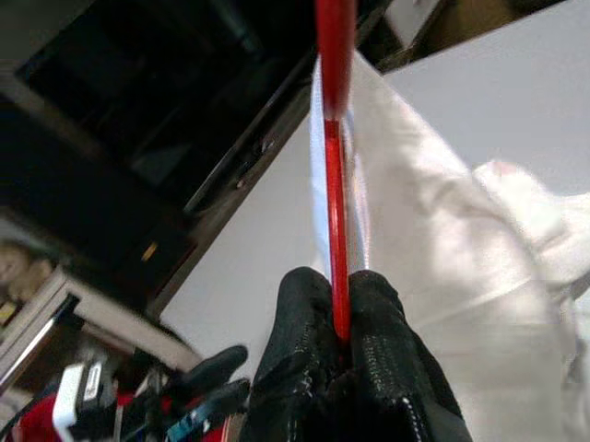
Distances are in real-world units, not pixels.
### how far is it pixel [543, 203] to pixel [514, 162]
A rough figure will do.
82 millimetres

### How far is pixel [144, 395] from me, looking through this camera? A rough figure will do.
295 millimetres

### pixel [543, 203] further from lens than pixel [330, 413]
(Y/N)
Y

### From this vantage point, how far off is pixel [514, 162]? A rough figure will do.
383 millimetres

